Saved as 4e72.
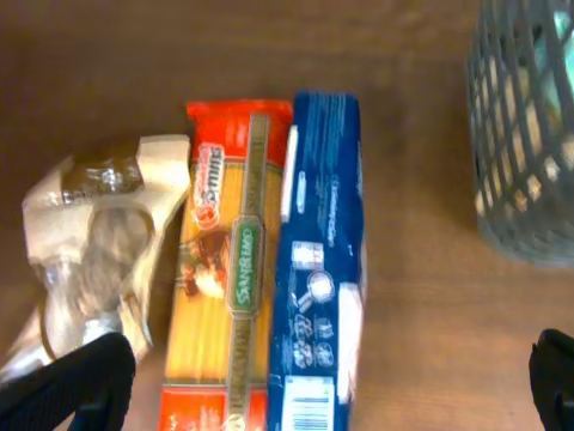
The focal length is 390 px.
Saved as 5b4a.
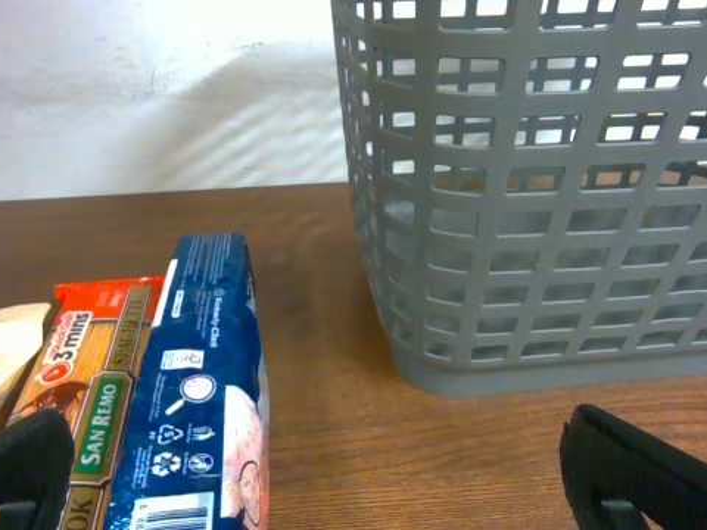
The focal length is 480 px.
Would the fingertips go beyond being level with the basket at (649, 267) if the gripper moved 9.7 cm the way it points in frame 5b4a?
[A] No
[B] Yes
A

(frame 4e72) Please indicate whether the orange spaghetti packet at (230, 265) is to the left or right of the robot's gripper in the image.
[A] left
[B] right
A

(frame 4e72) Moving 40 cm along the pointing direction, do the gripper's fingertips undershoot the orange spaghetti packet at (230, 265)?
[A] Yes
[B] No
B

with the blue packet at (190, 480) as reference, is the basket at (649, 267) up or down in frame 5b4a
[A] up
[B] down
A

